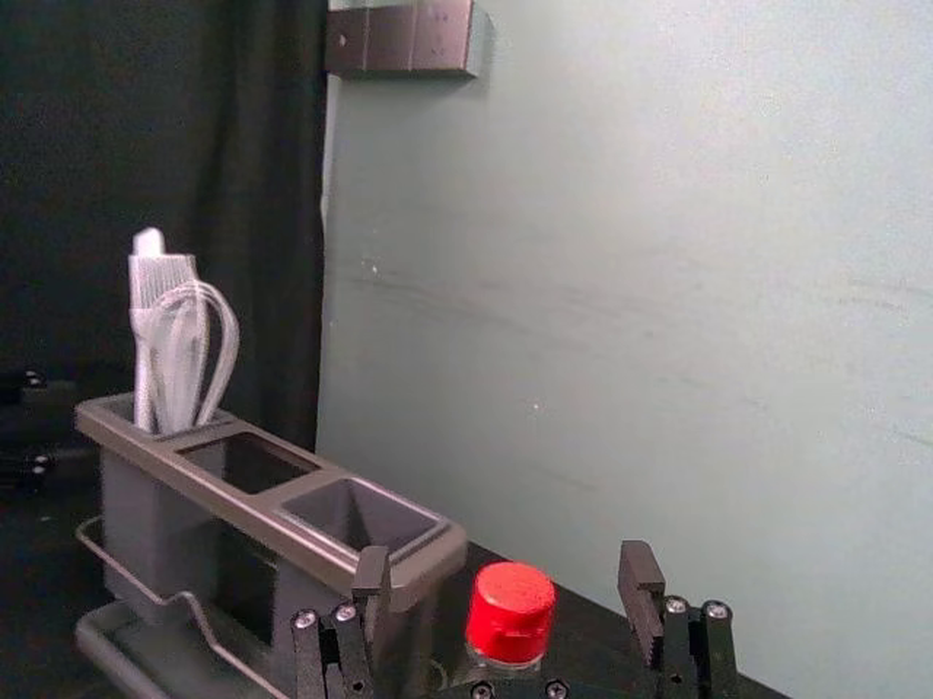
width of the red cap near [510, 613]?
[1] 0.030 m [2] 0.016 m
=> [1]
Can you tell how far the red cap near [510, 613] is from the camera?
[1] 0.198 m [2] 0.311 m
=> [1]
